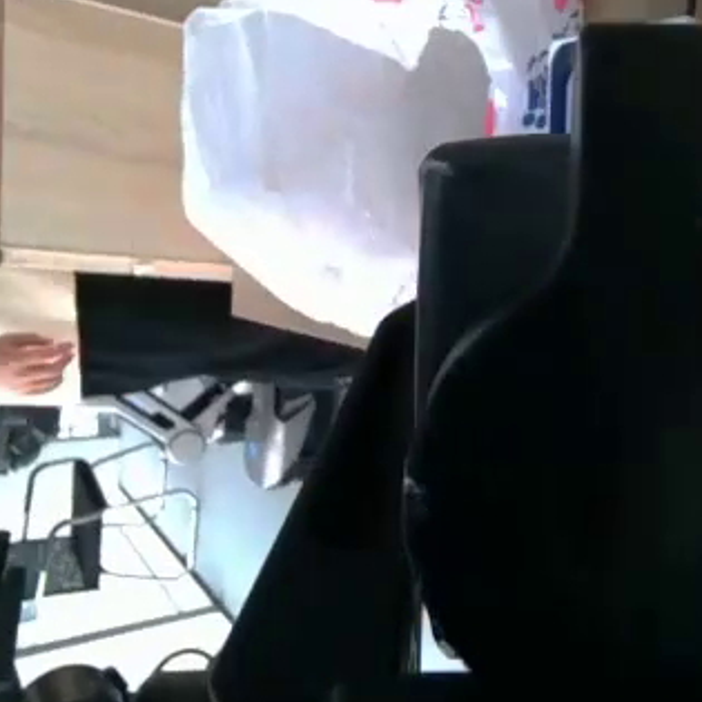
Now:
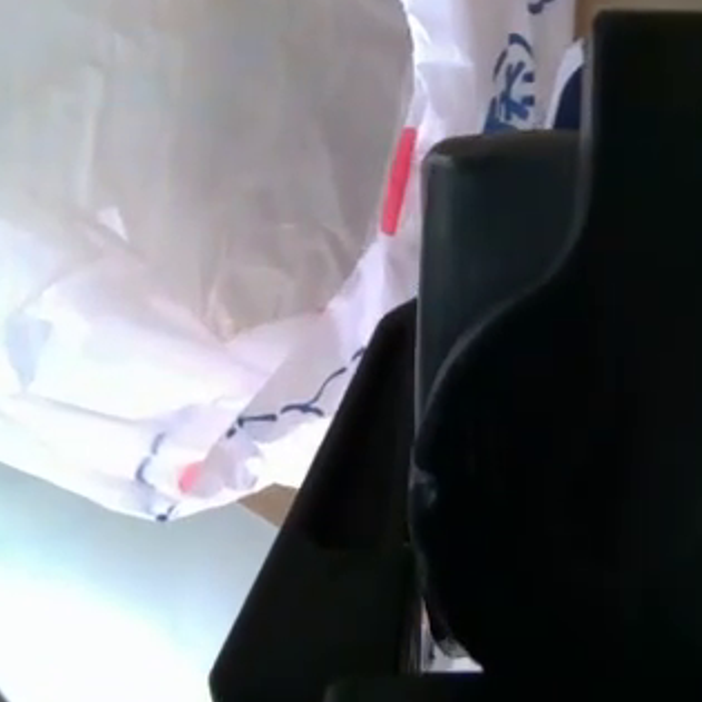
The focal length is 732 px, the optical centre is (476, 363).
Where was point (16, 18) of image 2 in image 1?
[325, 125]
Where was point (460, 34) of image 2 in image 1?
[519, 63]
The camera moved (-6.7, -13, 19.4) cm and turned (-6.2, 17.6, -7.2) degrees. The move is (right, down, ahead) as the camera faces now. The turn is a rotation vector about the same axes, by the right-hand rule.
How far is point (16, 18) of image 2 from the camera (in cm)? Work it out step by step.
In image 1: (325, 125)
Lens distortion: small
Without the rotation = (325, 125) rotated by (6.2, -17.6, 7.2) degrees = (96, -37)
Shift in x = 96 - 16 = 80 px
Pixels from centre = 96 - 476 = -380 px
Depth = (focal length * move right - pixels from centre * move ahead) / shift = (732 * (-6.7) - (-380) * 19.4) / 80 = (-4904.4 - (-7372)) / 80 = 2467.6 / 80 = 30.8 cm
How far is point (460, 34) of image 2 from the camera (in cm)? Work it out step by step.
In image 1: (519, 63)
Lens distortion: small
Without the rotation = (519, 63) rotated by (6.2, -17.6, 7.2) degrees = (333, -49)
Shift in x = 333 - 460 = -127 px
Pixels from centre = 333 - 476 = -143 px
Depth = (focal length * move right - pixels from centre * move ahead) / shift = (732 * (-6.7) - (-143) * 19.4) / (-127) = (-4904.4 - (-2774.2)) / (-127) = -2130.2 / (-127) = 16.8 cm
